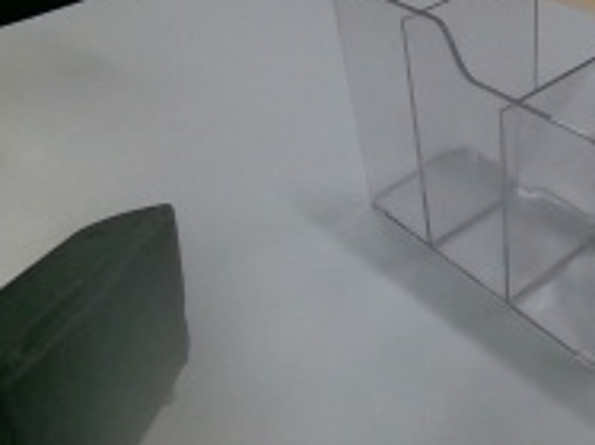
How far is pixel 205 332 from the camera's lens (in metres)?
0.256

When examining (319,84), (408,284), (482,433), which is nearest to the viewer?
(482,433)

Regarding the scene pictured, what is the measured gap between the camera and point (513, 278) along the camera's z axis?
21.7 centimetres

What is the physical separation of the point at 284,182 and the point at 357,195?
0.119 feet

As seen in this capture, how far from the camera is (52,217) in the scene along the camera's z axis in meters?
0.330

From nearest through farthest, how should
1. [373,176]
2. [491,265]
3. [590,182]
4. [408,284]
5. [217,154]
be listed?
[590,182] → [491,265] → [408,284] → [373,176] → [217,154]

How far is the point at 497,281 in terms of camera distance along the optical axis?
0.228m

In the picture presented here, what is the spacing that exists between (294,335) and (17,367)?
0.188 meters

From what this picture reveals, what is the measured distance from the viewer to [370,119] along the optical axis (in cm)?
25.1

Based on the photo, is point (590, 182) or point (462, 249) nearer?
point (590, 182)

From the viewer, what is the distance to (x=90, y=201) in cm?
33.4

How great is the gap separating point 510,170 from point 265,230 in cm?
12.7

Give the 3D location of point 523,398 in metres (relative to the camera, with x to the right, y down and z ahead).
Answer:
(0.068, 0.054, 0.203)

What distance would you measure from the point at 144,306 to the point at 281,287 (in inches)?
7.34

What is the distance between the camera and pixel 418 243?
0.872ft

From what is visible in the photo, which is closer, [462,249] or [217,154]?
[462,249]

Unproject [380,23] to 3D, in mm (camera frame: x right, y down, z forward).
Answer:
(26, -62, 213)

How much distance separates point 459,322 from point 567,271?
2.02 inches

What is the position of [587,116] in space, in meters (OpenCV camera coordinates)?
(0.088, -0.032, 0.198)

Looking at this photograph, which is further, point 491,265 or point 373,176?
point 373,176

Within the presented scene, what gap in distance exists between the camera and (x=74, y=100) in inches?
16.37

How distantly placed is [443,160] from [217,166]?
5.59 inches

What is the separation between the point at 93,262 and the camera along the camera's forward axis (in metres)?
0.075
